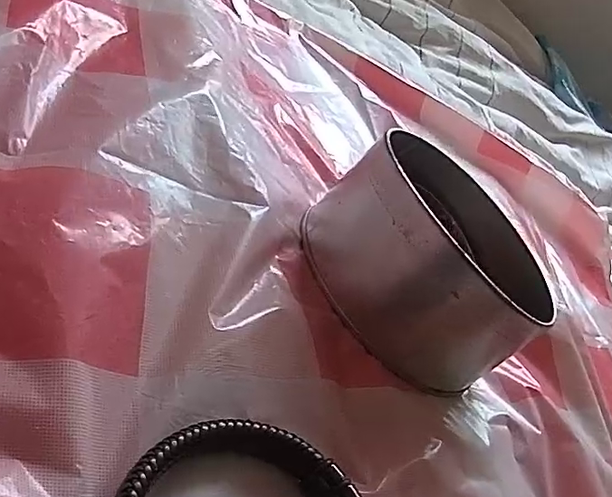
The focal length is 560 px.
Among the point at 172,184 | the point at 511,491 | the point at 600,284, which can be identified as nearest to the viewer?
the point at 172,184

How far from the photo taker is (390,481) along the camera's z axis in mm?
156

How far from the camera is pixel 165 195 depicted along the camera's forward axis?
163mm

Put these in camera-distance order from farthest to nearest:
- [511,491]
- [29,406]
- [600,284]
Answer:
[600,284] → [511,491] → [29,406]

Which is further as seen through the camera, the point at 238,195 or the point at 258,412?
the point at 238,195

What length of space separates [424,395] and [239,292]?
8.1 cm

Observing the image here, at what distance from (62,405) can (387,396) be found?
109 mm

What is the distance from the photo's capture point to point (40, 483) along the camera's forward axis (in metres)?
0.093

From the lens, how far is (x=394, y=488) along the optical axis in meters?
0.155

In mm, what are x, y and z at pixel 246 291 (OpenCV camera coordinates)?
(-17, 12, 162)

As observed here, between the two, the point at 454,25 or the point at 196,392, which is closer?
the point at 196,392

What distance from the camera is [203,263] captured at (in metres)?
0.157

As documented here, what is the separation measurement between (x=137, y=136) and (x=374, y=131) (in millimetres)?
183

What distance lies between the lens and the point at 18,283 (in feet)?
0.398

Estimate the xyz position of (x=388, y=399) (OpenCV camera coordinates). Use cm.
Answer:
(2.8, 4.9, 17.9)

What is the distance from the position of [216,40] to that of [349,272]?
0.130 m

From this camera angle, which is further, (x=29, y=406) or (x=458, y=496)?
(x=458, y=496)

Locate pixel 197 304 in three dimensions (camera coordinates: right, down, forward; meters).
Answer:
(-0.029, 0.015, 0.147)

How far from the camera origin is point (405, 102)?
0.387m

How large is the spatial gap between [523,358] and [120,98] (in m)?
0.218

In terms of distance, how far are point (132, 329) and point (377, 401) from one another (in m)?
0.084

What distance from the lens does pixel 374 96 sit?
1.138ft

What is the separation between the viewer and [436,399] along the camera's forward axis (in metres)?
0.197
